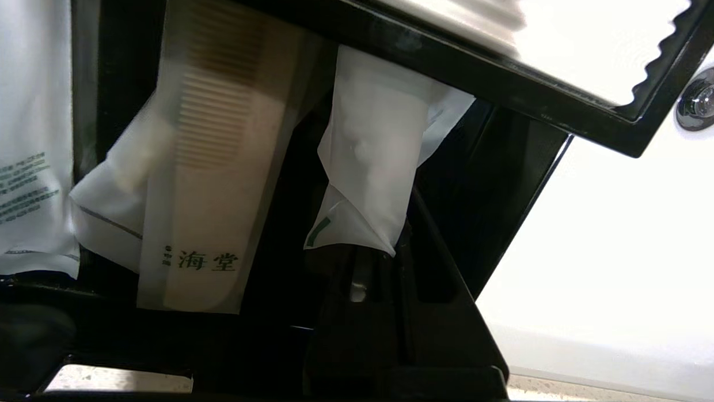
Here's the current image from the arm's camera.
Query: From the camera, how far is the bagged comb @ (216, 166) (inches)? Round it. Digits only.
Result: 5
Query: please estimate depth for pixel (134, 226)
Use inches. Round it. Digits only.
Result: 5
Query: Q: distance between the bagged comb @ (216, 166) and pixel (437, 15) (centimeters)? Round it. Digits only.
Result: 8
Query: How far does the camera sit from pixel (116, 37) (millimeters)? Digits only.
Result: 104
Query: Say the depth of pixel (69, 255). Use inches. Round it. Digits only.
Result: 5
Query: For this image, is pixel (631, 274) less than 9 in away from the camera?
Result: no
